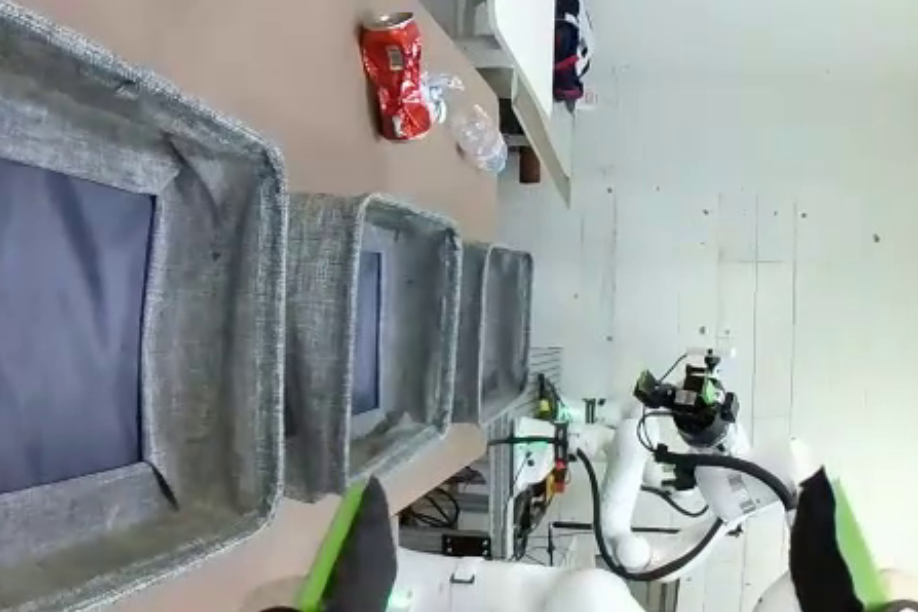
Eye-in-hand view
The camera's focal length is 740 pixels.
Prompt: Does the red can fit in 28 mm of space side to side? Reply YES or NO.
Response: NO.

